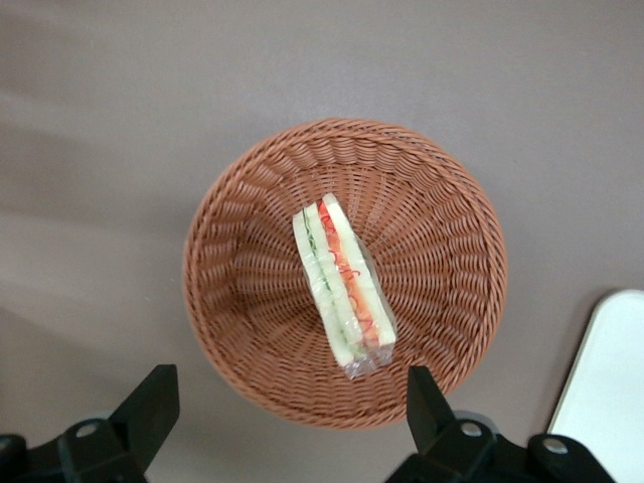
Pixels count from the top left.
Give me the side offset to the sandwich located at (343, 287), measured from the fingertips.
Answer: right: 2.8cm
The sandwich located at (343, 287): how far in front of the fingers, along the direction the hand points?
Answer: 14.3cm
